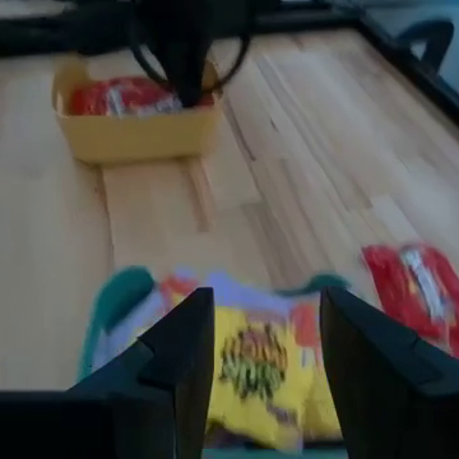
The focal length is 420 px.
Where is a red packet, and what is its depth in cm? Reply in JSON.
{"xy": [420, 287], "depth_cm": 30.3}
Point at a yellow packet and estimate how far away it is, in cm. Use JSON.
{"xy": [260, 384], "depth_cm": 20.7}
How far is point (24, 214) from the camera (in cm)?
34.8
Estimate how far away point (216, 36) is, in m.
0.357
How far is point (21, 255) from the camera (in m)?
0.321
